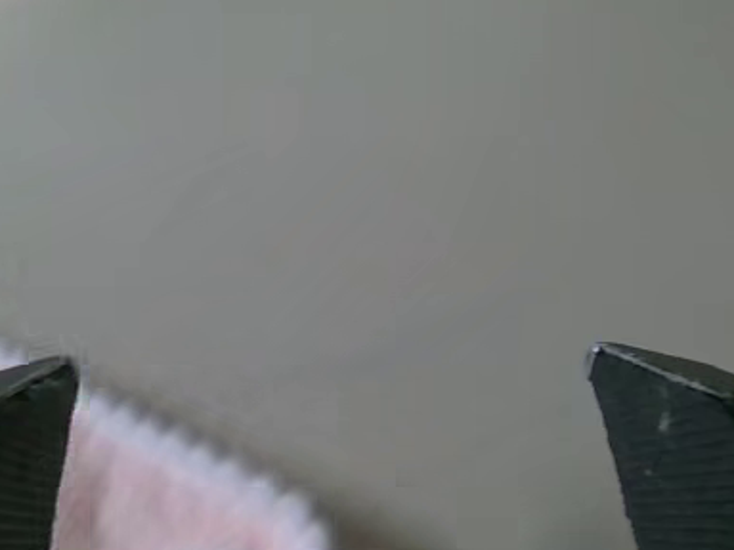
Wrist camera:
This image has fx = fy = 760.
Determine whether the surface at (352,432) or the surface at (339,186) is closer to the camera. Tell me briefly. Looks like the surface at (352,432).
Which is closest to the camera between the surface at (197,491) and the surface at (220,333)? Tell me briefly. The surface at (197,491) is closer to the camera.
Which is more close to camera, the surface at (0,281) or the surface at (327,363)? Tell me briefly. Should be the surface at (327,363).
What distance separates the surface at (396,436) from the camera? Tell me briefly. 165 mm from the camera.
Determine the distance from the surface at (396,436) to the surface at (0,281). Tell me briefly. Looks like 181 mm.
